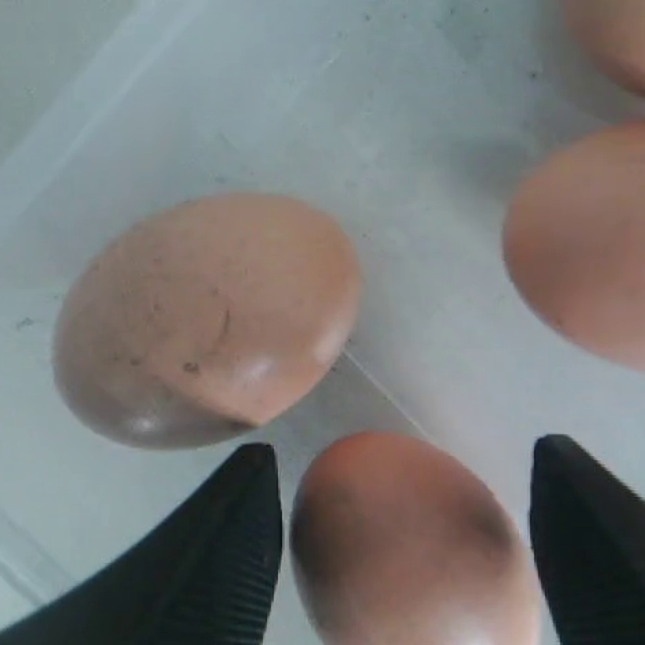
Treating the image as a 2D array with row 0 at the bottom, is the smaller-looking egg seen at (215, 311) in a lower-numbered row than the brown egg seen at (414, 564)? No
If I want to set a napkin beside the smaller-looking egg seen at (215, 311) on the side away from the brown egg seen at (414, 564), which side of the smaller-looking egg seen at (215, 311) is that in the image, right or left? Left
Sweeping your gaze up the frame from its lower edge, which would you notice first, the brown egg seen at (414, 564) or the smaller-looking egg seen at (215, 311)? The brown egg
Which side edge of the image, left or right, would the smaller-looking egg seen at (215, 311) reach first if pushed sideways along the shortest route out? Left
